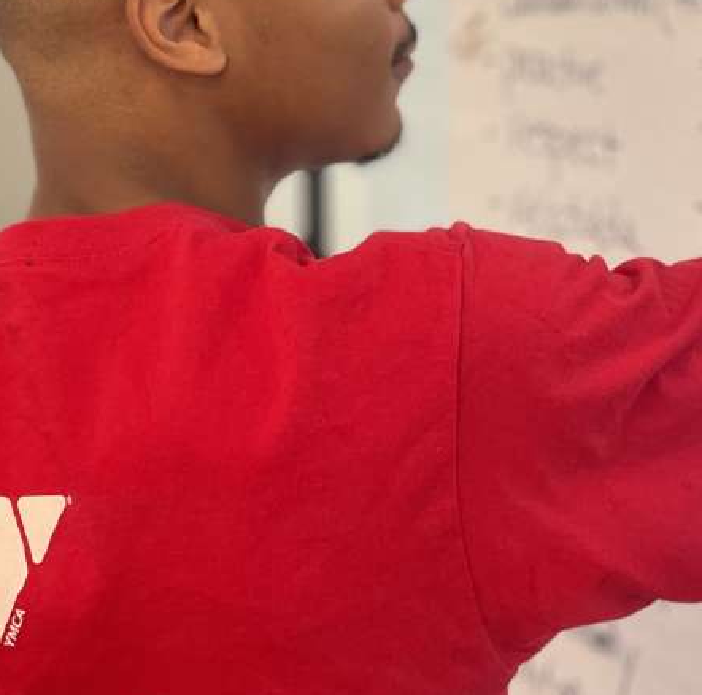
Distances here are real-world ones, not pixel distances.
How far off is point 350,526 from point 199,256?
129 mm

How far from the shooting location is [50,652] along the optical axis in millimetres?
700

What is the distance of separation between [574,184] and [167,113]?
521 mm

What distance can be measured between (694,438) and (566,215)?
0.59m

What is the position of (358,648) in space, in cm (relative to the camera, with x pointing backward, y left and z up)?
(-68, 0, -12)

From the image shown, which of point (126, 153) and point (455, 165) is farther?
point (455, 165)

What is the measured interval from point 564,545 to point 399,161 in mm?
1207

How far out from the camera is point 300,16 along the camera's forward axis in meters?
0.75

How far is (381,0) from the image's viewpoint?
0.77m

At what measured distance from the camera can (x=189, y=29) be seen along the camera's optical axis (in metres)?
0.74

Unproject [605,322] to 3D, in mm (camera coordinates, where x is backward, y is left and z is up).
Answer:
(-635, -97, 9)

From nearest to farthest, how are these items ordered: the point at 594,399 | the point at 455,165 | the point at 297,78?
the point at 594,399, the point at 297,78, the point at 455,165

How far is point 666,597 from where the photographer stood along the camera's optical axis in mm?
685

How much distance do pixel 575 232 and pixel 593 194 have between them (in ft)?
0.12

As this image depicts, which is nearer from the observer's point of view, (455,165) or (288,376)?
(288,376)

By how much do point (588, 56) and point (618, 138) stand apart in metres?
0.07

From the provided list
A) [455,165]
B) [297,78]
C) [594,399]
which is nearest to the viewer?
[594,399]

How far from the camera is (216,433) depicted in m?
0.67

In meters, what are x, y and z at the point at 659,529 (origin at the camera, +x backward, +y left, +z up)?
(-0.65, -0.12, -0.07)

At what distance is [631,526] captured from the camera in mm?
651

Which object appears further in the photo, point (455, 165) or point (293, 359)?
point (455, 165)

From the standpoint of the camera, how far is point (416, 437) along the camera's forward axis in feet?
2.13

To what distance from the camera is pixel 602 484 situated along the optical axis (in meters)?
0.65
